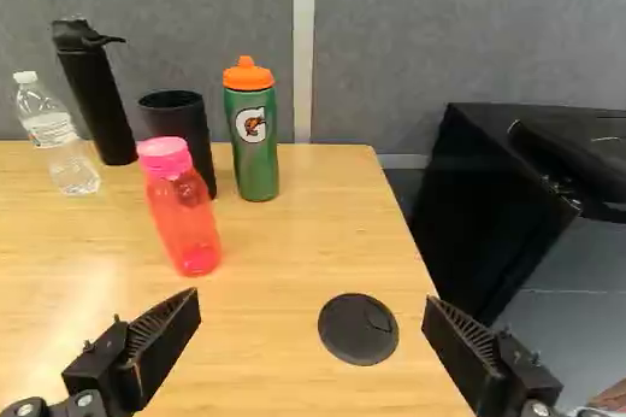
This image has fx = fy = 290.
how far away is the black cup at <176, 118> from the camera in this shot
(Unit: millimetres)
I'd estimate 412 millimetres.
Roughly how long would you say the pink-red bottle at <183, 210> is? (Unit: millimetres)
I'd guess 183 millimetres.
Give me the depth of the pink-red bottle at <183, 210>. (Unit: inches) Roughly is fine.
It's roughly 13 inches from the lens.
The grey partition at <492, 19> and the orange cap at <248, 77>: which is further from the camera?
It would be the grey partition.
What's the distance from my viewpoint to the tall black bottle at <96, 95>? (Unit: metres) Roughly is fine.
0.53 metres.
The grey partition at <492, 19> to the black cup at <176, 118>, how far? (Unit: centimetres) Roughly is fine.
Roughly 67 centimetres in a straight line.
